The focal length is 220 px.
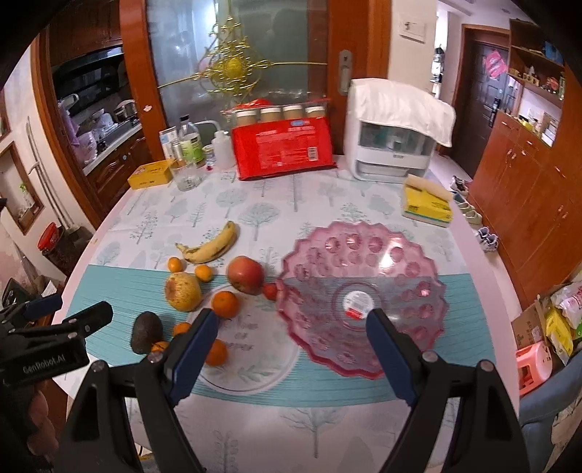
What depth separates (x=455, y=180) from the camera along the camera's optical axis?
183.5 centimetres

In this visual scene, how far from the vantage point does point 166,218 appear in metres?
0.534

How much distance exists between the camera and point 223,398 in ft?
0.890

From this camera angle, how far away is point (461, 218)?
513 millimetres

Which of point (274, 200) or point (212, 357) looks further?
point (274, 200)

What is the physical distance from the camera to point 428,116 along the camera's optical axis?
41.6cm

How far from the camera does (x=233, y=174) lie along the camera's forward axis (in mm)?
660

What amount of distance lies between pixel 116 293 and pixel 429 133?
0.859m

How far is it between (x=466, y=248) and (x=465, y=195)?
2002mm

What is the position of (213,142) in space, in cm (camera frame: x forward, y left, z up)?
(61.5, 24.8, 34.3)

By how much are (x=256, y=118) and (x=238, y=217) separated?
286 mm

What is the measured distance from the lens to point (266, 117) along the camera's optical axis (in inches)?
21.16

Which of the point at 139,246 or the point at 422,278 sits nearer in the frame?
the point at 422,278

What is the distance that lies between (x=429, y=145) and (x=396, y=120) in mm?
157

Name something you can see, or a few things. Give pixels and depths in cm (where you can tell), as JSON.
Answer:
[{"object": "red package", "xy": [286, 147], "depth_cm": 57.6}, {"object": "yellow tissue pack", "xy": [427, 204], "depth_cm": 46.8}, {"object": "pink scalloped fruit bowl", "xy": [360, 291], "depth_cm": 38.3}, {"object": "glass", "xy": [187, 177]}, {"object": "white covered appliance", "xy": [395, 131], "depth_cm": 48.8}, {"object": "yellow box", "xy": [151, 175], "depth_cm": 62.8}]

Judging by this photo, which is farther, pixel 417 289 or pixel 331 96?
pixel 331 96

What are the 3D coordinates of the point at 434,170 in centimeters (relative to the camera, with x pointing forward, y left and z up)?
(214.5, -171.0, 95.3)

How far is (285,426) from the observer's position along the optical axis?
0.246 meters
